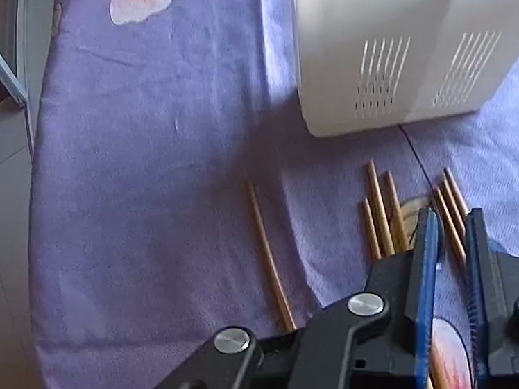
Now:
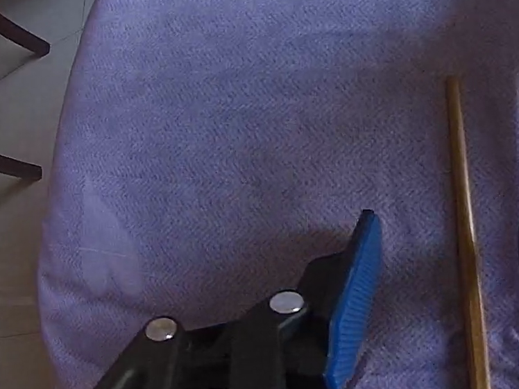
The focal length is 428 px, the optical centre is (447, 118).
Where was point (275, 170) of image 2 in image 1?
[166, 249]
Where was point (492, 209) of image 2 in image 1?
[280, 251]
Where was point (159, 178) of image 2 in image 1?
[105, 266]
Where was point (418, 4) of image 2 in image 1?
[225, 141]
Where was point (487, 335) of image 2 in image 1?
[294, 318]
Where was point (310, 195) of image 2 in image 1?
[187, 258]
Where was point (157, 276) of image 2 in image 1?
[114, 322]
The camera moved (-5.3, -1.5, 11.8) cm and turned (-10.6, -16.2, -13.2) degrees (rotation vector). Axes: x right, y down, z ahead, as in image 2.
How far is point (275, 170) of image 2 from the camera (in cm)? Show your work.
In image 1: (166, 249)
Lens distortion: too large to triangulate
Estimated depth ~ 13.5 cm
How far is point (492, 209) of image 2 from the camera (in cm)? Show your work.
In image 1: (280, 251)
Lens distortion: too large to triangulate
Estimated depth ~ 13.8 cm
